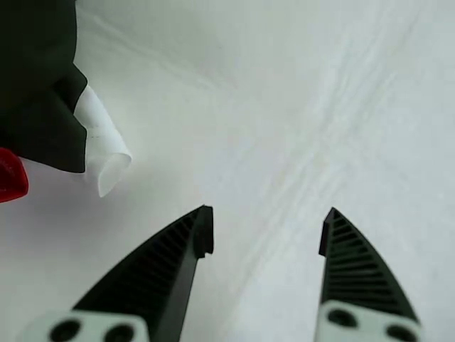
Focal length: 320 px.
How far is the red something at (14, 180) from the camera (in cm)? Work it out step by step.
Real size ≈ 2.7 cm
Opposite edges: (14, 154), (14, 199)
Apparent size = 199 − 154 = 45 px
Distance from the camera = focal length × real size ÷ apparent size = 320 × 2.7 ÷ 45 = 19.2 cm
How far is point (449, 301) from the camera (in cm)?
22.9
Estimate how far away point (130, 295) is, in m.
0.088
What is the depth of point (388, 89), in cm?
19.6
